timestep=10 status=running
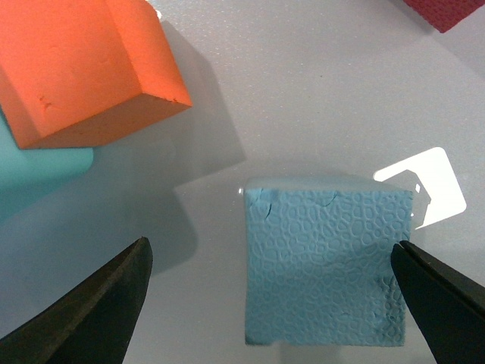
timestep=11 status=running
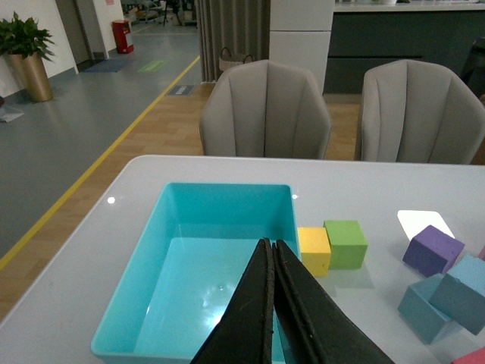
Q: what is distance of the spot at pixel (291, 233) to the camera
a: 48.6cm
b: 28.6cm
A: a: 48.6cm
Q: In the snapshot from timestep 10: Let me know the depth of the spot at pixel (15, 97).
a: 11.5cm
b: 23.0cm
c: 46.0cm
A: a: 11.5cm
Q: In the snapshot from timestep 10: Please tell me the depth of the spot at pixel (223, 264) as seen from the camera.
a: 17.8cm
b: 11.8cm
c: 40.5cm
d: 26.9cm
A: a: 17.8cm
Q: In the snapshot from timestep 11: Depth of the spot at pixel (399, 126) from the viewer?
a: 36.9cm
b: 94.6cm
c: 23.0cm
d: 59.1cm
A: b: 94.6cm
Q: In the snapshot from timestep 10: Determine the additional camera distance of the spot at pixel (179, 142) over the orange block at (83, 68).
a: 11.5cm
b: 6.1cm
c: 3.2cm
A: b: 6.1cm
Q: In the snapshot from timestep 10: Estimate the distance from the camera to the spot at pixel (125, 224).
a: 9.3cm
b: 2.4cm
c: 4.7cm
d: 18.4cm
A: d: 18.4cm
